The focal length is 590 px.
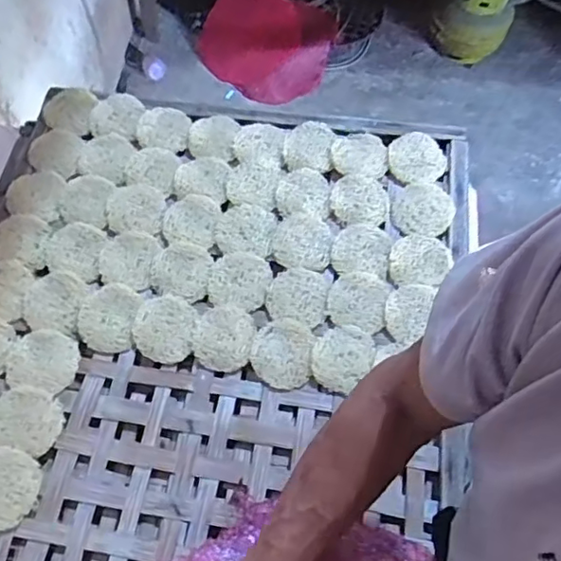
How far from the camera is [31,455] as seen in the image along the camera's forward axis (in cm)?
62.2

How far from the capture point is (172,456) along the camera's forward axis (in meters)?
0.642

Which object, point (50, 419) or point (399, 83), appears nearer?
point (50, 419)

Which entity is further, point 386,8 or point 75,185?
point 386,8

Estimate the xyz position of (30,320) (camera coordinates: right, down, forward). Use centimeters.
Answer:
(-29.1, 4.7, 68.7)

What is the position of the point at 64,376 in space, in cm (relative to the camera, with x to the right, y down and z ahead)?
(-24.3, 10.9, 66.5)

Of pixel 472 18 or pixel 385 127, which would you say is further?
pixel 472 18

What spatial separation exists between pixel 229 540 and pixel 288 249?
33.4cm

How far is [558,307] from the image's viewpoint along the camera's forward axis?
0.287 metres

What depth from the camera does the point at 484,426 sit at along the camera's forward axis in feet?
1.161

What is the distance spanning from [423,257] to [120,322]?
1.213 feet

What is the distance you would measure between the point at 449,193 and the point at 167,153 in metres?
0.371

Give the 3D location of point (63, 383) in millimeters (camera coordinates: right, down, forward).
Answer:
(-243, 115, 662)

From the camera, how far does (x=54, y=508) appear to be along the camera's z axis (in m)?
0.615

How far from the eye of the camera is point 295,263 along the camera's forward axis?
72.1 cm

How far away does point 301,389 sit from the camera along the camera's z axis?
0.668m

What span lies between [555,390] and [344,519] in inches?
9.50

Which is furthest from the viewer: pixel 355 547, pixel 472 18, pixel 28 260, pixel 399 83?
pixel 399 83

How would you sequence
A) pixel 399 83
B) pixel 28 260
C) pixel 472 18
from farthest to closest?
1. pixel 399 83
2. pixel 472 18
3. pixel 28 260

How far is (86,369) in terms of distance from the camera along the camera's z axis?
675mm

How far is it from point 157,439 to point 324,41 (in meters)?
1.424

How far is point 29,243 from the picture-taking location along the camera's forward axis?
2.364 feet

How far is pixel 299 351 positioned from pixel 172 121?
365 millimetres
